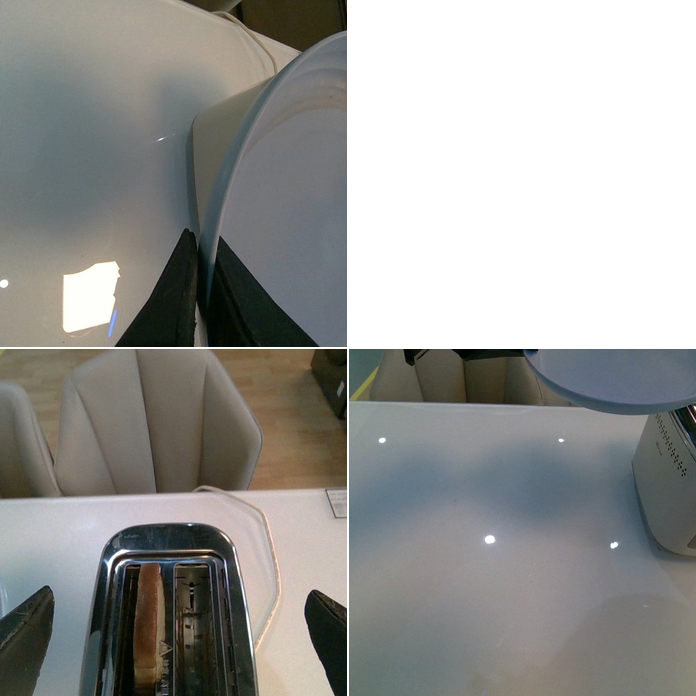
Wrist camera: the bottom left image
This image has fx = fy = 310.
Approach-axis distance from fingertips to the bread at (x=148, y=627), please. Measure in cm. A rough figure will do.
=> approx. 11 cm
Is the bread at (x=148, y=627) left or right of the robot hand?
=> left
